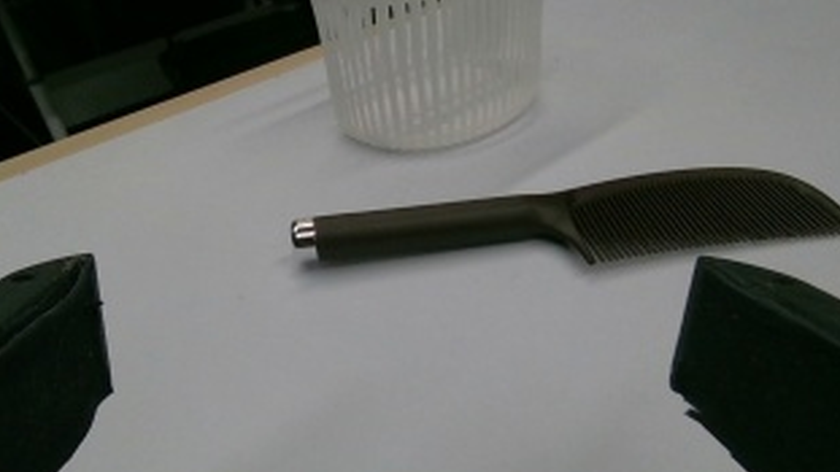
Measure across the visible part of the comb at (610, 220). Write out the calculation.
Physical span: about 20.9 cm
Opposite edges: (319, 257), (825, 194)
Span in pixels = sqrt((825 - 319)^2 + (257 - 194)^2) = 510 px
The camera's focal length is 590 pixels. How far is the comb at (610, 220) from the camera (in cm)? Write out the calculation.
Distance = focal length * physical span / span in pixels = 590 * 20.9 / 510 = 24.2 cm
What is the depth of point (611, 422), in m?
0.171
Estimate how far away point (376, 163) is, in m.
0.323
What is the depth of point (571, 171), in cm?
28.7
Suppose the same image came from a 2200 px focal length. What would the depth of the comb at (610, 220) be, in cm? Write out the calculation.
Distance = focal length * physical span / span in pixels = 2200 * 20.9 / 510 = 90.2 cm
